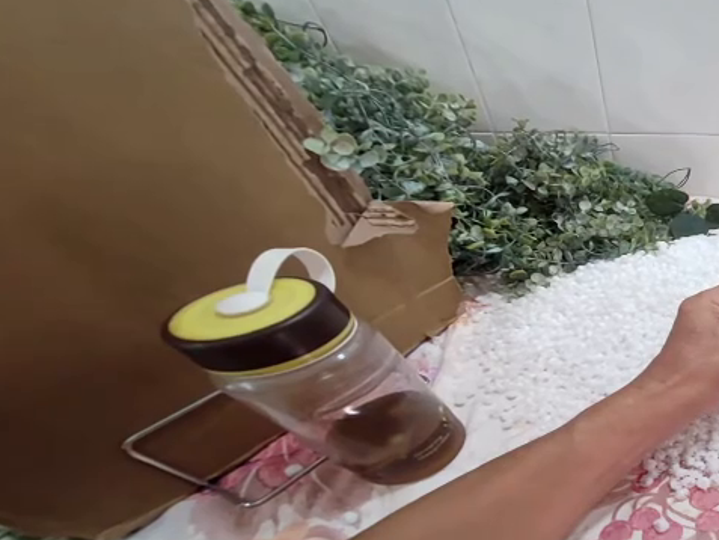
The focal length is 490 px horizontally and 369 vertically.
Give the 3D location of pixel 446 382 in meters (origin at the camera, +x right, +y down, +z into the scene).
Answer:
(0.052, 0.120, 0.446)

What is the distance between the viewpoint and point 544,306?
0.448m

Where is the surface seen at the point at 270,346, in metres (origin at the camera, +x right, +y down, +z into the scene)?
(-0.038, 0.047, 0.298)

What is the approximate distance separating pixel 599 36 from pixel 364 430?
1.794ft

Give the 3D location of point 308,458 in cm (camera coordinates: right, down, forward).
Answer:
(-3.9, 17.8, 43.3)

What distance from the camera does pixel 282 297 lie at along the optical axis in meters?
0.304

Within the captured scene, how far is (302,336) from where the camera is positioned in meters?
0.298

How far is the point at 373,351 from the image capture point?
12.37 inches

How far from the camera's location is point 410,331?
499mm

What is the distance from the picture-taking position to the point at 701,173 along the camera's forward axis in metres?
0.556

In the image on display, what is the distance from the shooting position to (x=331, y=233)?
0.426 m

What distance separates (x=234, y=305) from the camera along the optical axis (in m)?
0.306

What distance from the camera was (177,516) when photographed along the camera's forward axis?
0.437 metres
